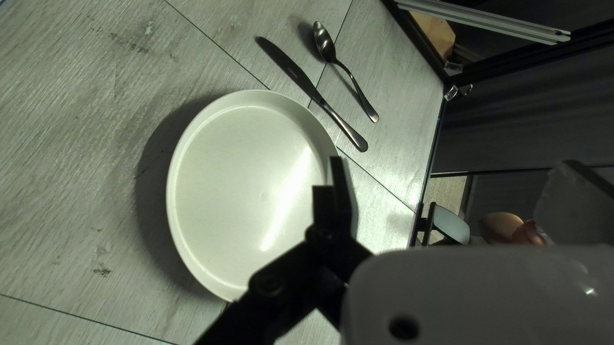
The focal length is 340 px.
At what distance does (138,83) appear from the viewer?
0.353m

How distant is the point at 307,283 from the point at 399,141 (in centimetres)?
58.1

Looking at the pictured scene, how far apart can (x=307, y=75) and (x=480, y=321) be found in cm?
47.6

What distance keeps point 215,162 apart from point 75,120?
139 mm

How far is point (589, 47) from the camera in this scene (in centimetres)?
61.7

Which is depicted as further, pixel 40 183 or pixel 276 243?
pixel 276 243

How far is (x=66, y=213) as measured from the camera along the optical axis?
0.991ft

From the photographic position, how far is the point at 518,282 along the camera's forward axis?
0.237 ft

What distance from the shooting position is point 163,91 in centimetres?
36.8

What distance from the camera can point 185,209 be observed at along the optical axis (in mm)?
368

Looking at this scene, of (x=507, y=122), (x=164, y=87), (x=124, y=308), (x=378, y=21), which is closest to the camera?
(x=124, y=308)

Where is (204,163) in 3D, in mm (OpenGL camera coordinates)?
(-113, 10, -387)

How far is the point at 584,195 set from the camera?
125mm

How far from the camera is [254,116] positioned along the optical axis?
435 mm

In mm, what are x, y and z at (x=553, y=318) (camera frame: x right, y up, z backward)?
(47, -28, -65)

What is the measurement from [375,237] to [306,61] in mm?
302

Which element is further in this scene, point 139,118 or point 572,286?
point 139,118

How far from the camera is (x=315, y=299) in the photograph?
0.105 m

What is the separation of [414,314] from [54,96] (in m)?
0.354

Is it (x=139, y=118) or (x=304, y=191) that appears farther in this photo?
(x=304, y=191)

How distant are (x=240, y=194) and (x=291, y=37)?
24.0 centimetres

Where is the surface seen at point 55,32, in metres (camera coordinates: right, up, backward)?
(-0.225, 0.127, -0.311)

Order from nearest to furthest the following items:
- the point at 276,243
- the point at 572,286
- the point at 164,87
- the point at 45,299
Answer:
the point at 572,286
the point at 45,299
the point at 164,87
the point at 276,243
